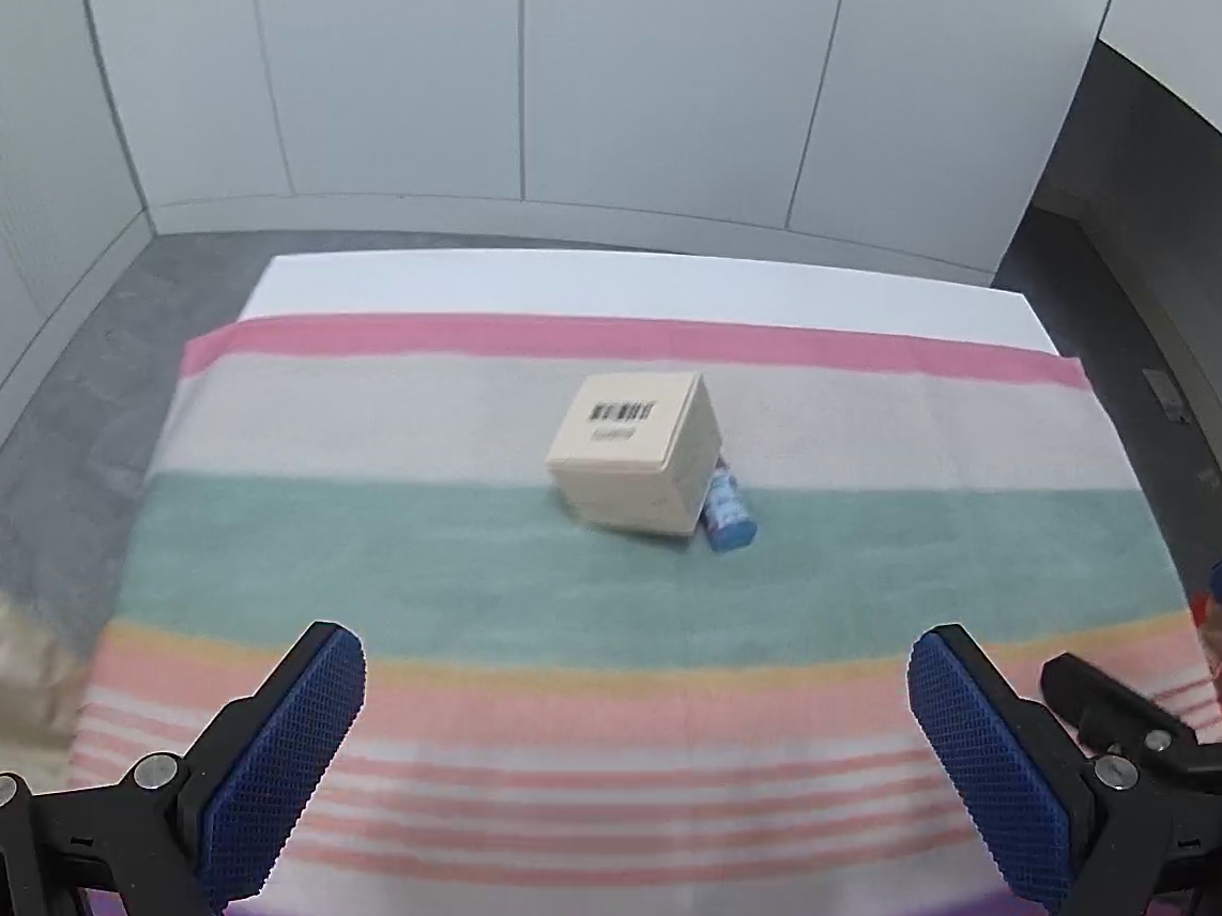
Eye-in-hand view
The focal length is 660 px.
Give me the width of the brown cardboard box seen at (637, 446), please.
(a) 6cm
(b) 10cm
(a) 6cm
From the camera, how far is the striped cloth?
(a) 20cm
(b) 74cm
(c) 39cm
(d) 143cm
(a) 20cm
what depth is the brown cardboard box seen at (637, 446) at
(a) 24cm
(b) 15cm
(a) 24cm
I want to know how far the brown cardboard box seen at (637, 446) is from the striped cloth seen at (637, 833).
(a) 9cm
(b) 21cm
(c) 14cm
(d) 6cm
(c) 14cm
